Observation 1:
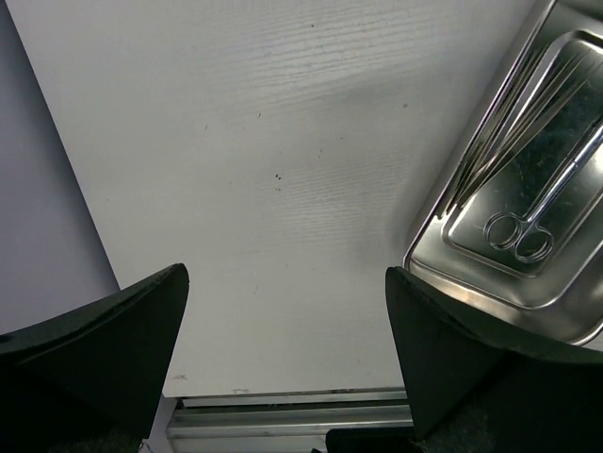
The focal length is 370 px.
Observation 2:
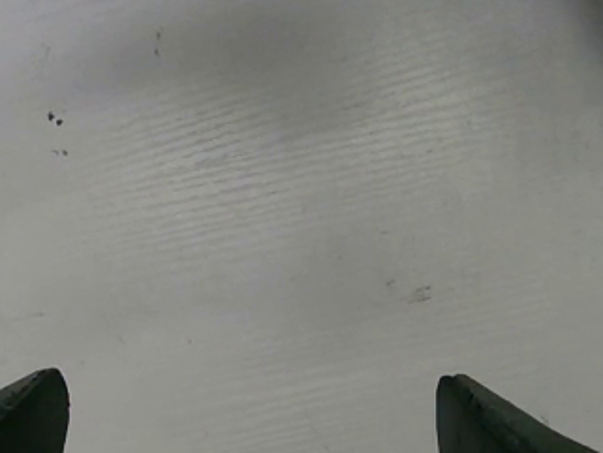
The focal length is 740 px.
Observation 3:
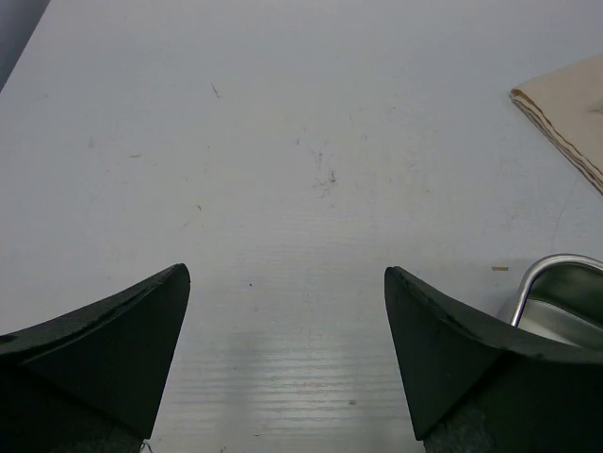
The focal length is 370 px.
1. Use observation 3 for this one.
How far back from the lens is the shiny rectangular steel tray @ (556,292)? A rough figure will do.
8 in
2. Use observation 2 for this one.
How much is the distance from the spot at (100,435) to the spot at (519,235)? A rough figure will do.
7 in
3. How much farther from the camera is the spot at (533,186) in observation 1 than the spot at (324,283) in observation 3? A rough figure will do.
2 in
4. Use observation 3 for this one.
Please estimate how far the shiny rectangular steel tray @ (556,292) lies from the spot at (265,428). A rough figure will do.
7 in
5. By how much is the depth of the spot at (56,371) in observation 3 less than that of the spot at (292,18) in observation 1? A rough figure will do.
8 in
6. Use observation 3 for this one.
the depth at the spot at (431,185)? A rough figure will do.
10 in
